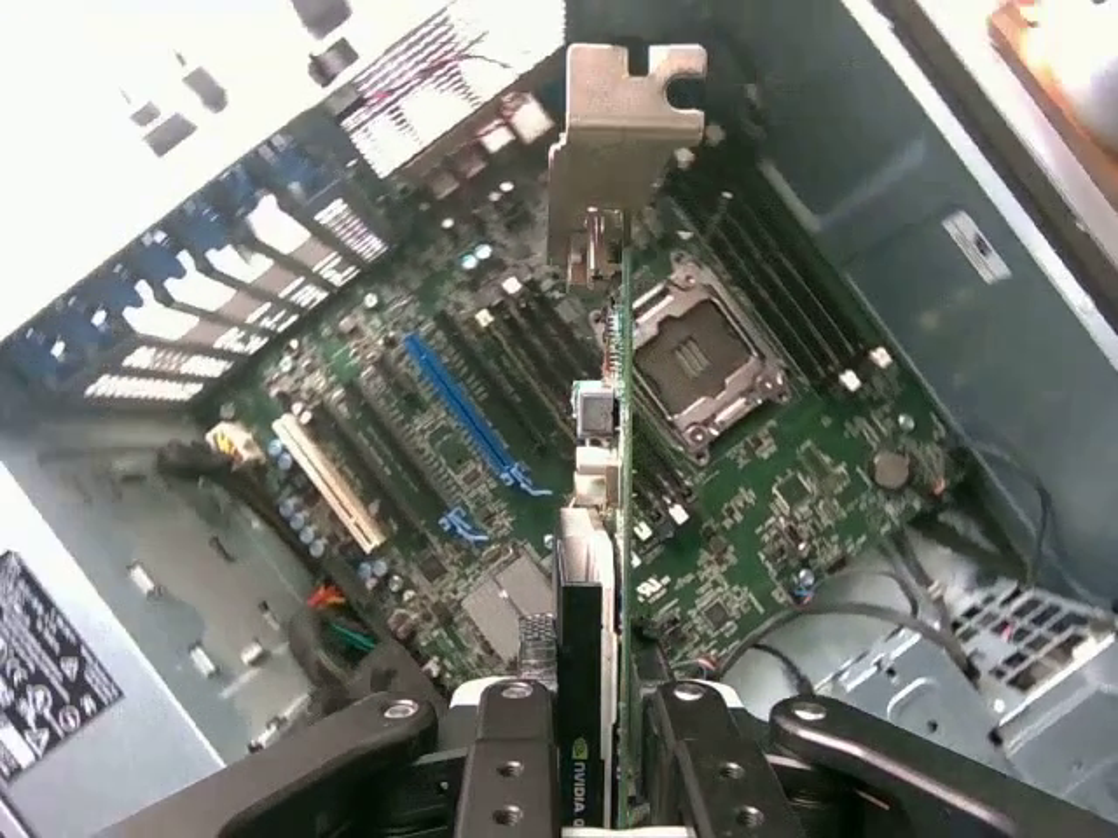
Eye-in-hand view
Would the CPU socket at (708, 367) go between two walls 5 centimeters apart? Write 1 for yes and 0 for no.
0
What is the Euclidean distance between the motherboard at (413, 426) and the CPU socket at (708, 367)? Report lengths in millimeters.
roughly 164 millimeters
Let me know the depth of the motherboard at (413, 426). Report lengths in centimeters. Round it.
roughly 38 centimeters
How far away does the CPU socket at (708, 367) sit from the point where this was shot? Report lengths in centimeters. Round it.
roughly 37 centimeters
